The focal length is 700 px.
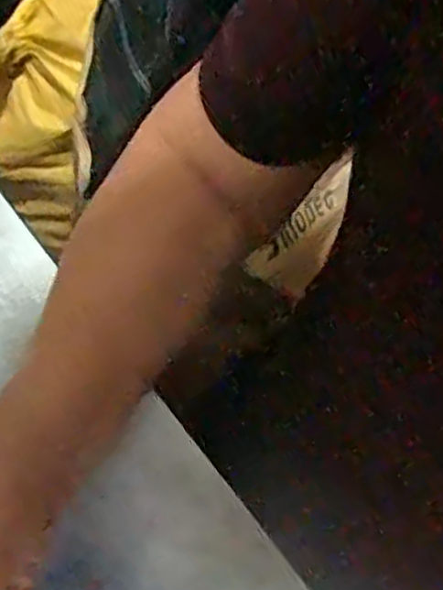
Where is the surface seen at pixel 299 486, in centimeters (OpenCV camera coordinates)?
(3.7, 8.9, 31.7)

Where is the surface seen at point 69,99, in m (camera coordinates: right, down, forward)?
(-0.175, -0.215, 0.863)

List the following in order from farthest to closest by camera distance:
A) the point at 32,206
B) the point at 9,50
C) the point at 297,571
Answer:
1. the point at 32,206
2. the point at 9,50
3. the point at 297,571

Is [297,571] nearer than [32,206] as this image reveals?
Yes

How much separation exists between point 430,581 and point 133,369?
0.167 m

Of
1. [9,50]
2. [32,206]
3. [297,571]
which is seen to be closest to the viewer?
[297,571]

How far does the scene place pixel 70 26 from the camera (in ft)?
2.681

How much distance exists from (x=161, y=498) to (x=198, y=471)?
2.2cm

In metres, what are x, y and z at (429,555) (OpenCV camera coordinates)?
(0.095, 0.117, 0.304)

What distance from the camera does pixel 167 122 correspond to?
0.337 metres

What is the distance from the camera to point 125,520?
0.315 meters

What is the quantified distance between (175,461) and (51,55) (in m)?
0.623

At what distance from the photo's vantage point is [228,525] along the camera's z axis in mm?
313

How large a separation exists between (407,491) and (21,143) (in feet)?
2.270

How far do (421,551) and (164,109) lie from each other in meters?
0.232

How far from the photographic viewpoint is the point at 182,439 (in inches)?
12.93

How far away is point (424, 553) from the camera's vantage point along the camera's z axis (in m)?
0.304

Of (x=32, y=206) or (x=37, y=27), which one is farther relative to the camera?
(x=32, y=206)

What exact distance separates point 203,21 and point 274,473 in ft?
1.794

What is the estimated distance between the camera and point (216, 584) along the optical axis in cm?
30.0

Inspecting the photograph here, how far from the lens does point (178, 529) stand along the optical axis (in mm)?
313

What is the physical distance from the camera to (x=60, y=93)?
85.7 centimetres
